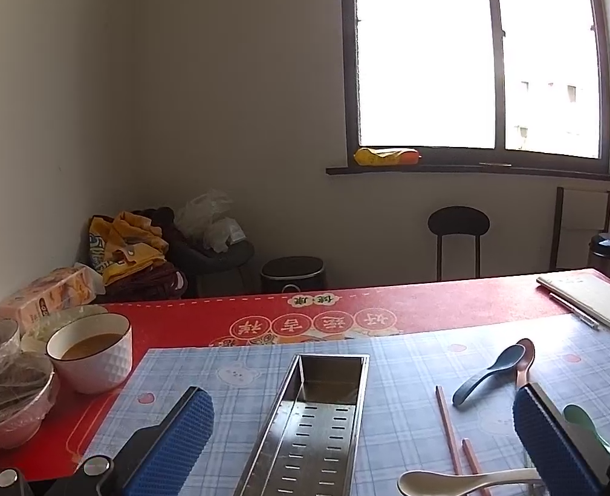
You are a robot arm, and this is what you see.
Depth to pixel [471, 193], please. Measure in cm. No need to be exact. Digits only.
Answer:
141
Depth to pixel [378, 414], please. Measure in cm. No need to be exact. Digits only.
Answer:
39
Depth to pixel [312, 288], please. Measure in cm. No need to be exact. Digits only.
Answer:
128
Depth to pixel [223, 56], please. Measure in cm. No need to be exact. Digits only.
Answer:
130
